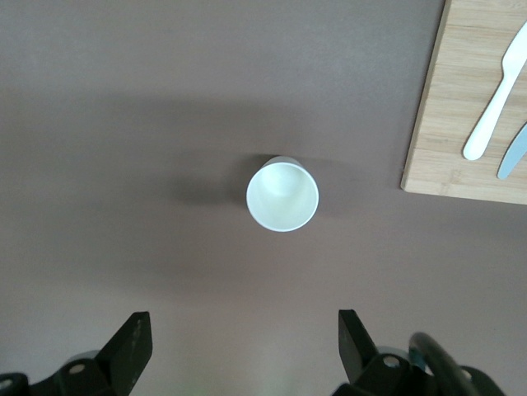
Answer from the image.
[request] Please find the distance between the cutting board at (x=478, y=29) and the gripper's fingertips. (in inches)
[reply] 14.9in
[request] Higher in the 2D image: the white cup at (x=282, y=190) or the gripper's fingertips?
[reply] The white cup at (x=282, y=190)
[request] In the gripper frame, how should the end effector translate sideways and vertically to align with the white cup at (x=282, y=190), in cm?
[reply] Right by 3.5cm, up by 4.3cm
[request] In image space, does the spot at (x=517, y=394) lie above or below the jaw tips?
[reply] Below
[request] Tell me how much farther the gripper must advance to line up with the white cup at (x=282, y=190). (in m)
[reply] 0.246m
